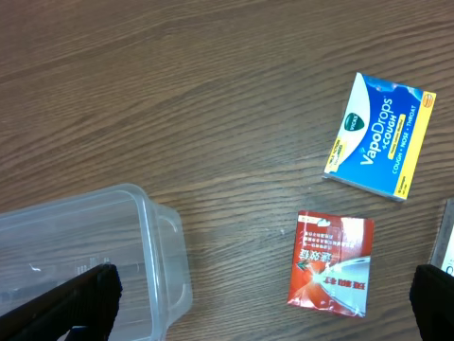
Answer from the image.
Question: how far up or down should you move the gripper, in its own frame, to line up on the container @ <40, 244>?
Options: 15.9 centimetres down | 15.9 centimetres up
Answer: 15.9 centimetres down

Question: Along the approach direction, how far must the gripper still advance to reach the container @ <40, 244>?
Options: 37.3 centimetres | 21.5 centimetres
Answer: 21.5 centimetres

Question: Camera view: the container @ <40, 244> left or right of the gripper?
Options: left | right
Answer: left

